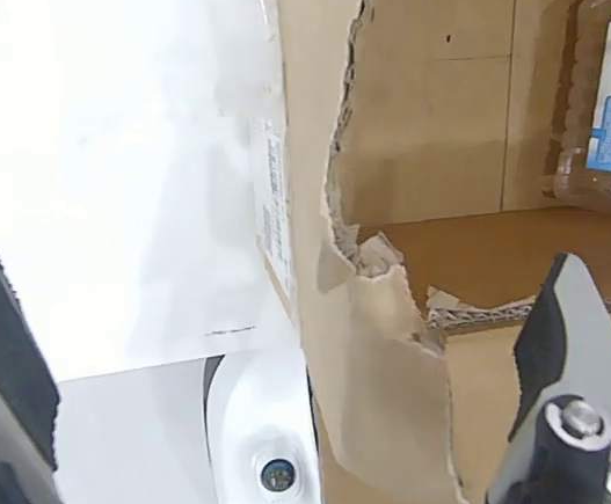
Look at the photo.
Q: Of the two, the point at (222, 58) and the point at (15, 345), which one is farther back?
A: The point at (222, 58).
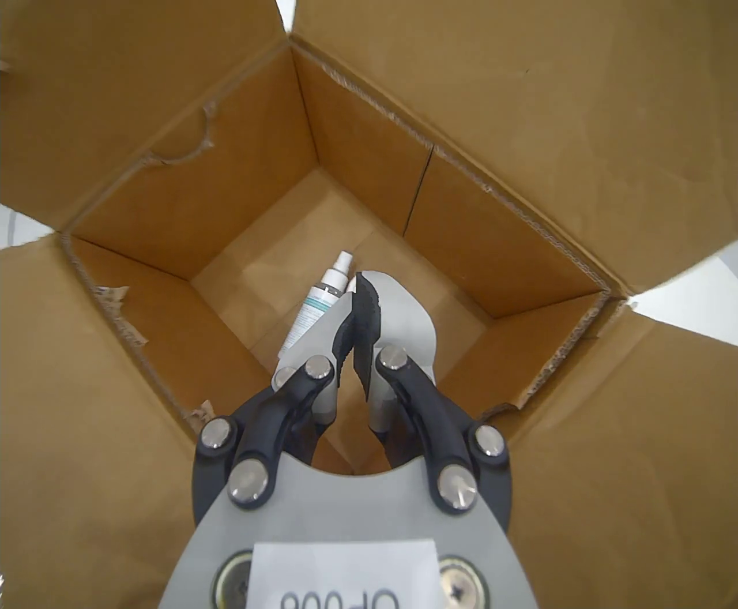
Q: Of the two, the point at (533, 281) and the point at (363, 192), which one is farther back?
A: The point at (363, 192).
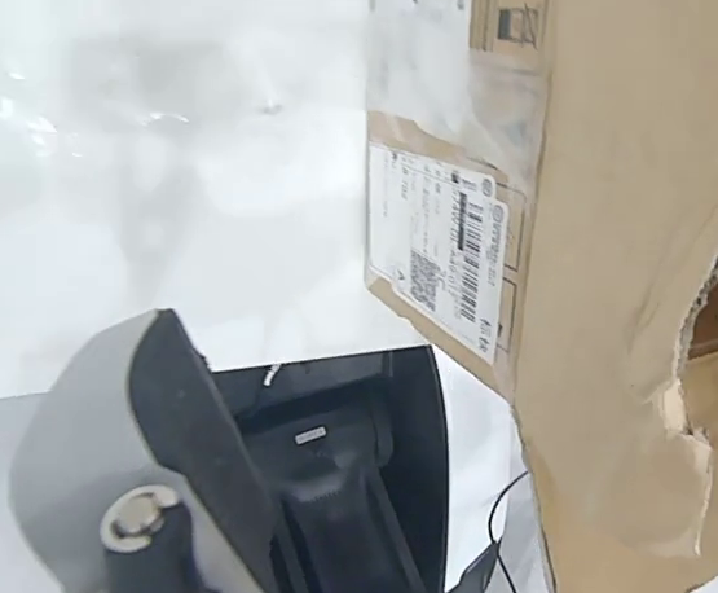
Q: Of the two, the point at (547, 11) and the point at (5, 443), which one is farther back?
A: The point at (5, 443).
